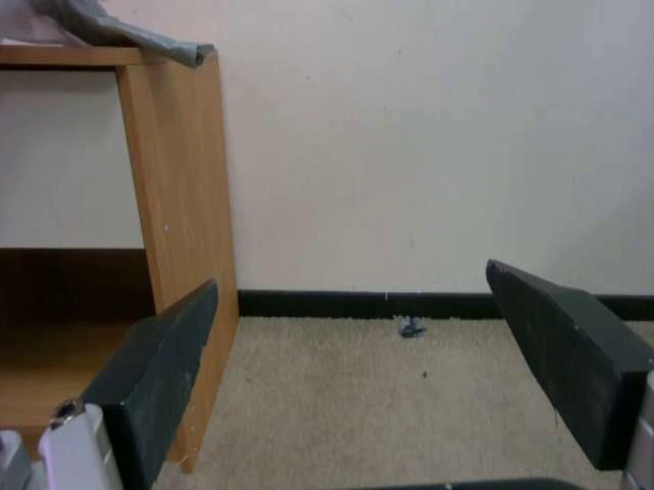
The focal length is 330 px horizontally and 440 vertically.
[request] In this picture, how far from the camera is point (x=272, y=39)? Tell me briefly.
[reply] Looks like 61.3 centimetres.
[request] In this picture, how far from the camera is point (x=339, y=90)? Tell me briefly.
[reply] Looks like 64.4 centimetres.
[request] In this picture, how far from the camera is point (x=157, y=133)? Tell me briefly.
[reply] Looks like 39.6 centimetres.
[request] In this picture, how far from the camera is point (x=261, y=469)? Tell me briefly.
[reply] Looks like 51.5 centimetres.
